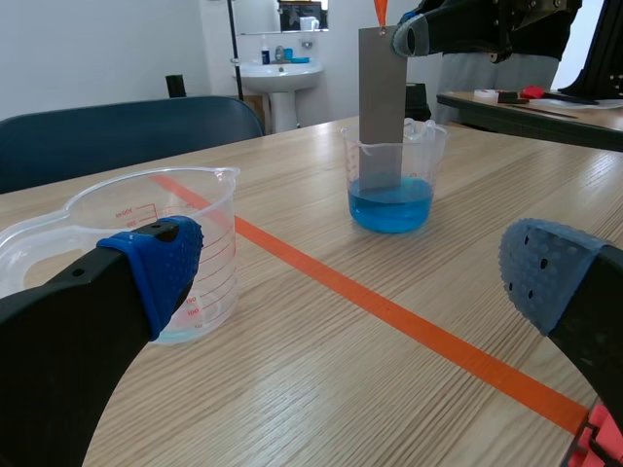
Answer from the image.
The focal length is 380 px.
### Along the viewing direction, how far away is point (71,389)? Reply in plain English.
Measured from the camera, point (71,389) is 6.8 cm away.

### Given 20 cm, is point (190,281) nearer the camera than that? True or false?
true

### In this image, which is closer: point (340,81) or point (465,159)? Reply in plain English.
Of point (340,81) and point (465,159), the shallower in depth is point (465,159).

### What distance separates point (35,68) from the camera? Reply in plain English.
Point (35,68) sits 176.9 cm from the camera.

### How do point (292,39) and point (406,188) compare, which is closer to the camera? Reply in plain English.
In this photo, of point (292,39) and point (406,188), the one closer to the camera is point (406,188).

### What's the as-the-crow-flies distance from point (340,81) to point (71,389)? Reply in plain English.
Straight-line distance, point (340,81) to point (71,389): 265.0 cm.

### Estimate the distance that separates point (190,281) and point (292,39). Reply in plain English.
The distance separating point (190,281) and point (292,39) is roughly 263.7 cm.

